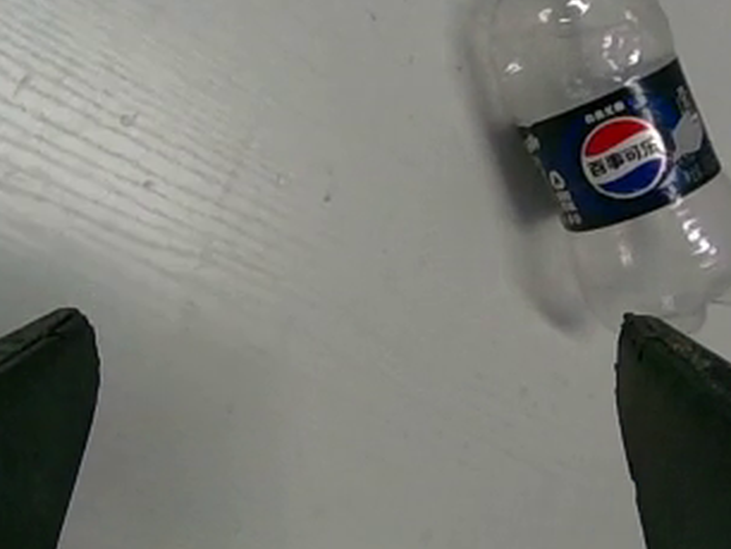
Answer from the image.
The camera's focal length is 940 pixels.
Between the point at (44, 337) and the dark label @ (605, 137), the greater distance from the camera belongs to the dark label @ (605, 137).
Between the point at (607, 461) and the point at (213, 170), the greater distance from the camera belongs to the point at (607, 461).
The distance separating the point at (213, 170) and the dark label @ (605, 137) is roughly 122 millimetres.
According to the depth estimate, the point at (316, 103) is 294 millimetres from the camera.
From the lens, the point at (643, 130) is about 290 millimetres away.
